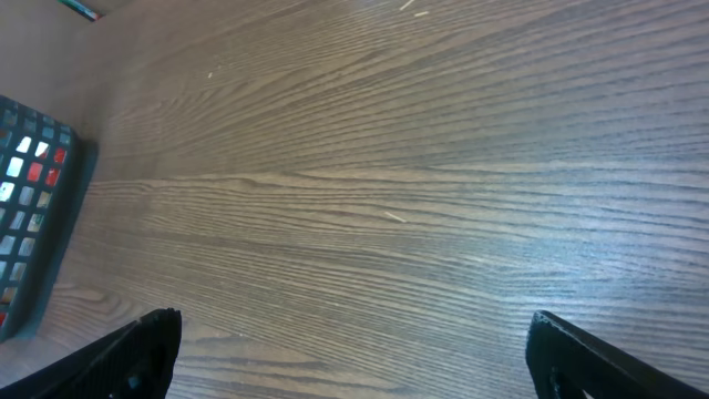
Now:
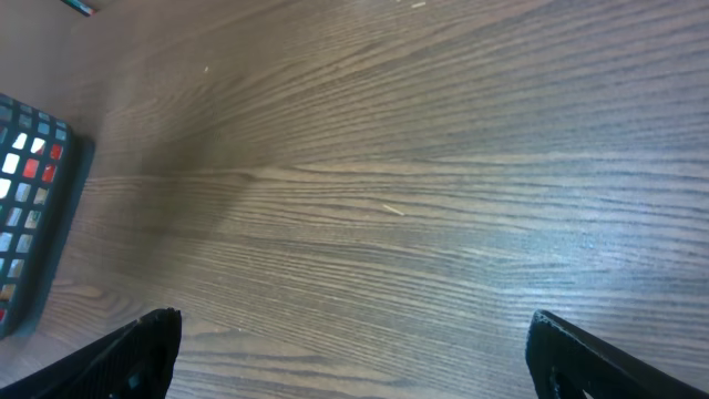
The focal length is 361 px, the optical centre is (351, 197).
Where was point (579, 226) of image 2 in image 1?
[580, 235]
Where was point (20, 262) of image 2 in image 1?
[22, 265]
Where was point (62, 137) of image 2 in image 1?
[66, 141]
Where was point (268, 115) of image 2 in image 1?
[271, 121]
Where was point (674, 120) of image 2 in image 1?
[674, 130]
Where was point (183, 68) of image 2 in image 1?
[187, 73]
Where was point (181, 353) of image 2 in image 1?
[181, 356]
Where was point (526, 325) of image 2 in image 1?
[527, 330]
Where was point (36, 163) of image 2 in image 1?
[39, 167]
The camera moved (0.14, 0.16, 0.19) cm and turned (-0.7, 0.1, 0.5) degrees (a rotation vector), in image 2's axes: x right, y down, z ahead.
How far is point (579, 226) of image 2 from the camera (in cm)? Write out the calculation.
Match in image 1: (580, 235)
Lens distortion: small
Corrected for the turn = (580, 235) rotated by (0.7, -0.1, -0.5) degrees = (579, 229)
Disparity in y = 229 - 226 = 3 px, too small to triangulate
Depth by eye ≈ 22.2 cm
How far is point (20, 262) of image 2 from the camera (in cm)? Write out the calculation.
Match in image 1: (22, 265)
Lens distortion: small
Corrected for the turn = (22, 265) rotated by (0.7, -0.1, -0.5) degrees = (22, 263)
Disparity in x = 22 - 20 = 2 px, too small to triangulate
Depth by eye ≈ 53.1 cm
